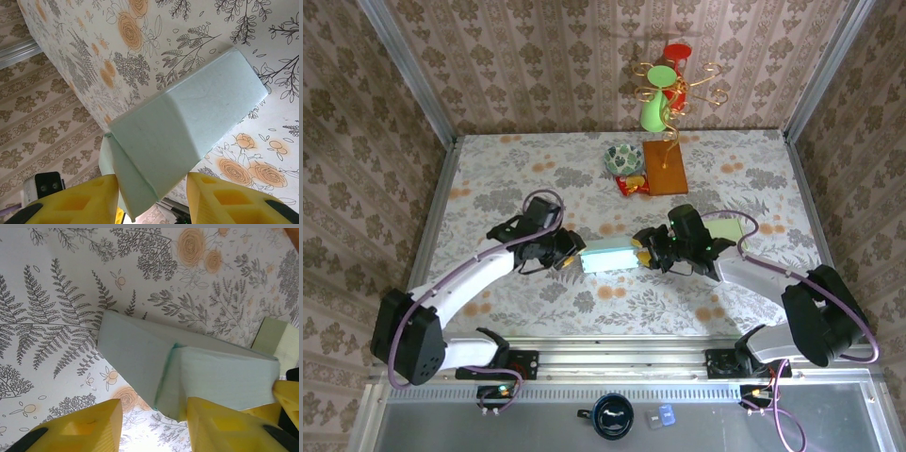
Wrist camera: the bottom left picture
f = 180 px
(1) The gripper should point straight at the box at (210,373). How far must it move in each in-plane direction?
Solution: 0.034 metres right, 0.007 metres up
(2) Teleop check — nudging the hand 0.009 metres forward, would it still be short of the box at (210,373)?
Solution: yes
